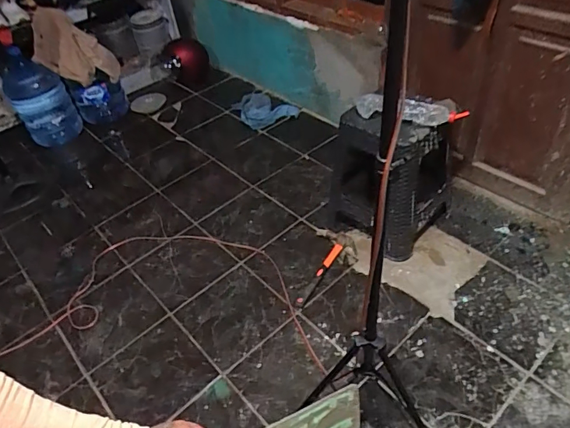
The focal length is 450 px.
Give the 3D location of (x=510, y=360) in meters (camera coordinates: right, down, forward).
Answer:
(0.650, 0.420, 1.290)

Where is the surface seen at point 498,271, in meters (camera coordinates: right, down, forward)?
(0.722, 0.194, 1.519)

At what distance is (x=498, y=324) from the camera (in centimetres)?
136.9

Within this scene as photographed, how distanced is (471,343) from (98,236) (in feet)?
4.638

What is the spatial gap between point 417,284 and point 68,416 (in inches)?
49.62

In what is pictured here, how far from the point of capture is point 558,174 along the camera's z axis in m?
1.553

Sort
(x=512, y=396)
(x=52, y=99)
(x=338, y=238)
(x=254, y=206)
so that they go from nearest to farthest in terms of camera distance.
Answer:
(x=512, y=396), (x=338, y=238), (x=254, y=206), (x=52, y=99)

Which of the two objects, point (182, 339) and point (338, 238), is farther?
point (338, 238)

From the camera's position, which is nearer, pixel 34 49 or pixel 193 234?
pixel 193 234

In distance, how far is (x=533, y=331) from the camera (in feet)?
4.403

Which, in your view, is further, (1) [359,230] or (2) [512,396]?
(1) [359,230]

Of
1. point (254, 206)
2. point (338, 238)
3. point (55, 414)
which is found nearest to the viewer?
point (55, 414)

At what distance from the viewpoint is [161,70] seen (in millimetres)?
2648

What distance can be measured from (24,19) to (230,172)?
1262mm

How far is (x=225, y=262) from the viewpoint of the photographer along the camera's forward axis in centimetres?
168.8

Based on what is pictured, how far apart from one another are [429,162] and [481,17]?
46.5 cm

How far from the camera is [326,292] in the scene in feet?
5.099

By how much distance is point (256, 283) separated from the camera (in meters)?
1.564

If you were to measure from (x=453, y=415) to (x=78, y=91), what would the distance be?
215.9 centimetres

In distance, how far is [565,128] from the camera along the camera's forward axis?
4.614ft

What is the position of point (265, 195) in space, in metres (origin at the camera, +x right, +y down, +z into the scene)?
(-0.083, -0.080, 1.902)

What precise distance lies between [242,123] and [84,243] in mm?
984

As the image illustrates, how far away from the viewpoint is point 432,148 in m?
1.415
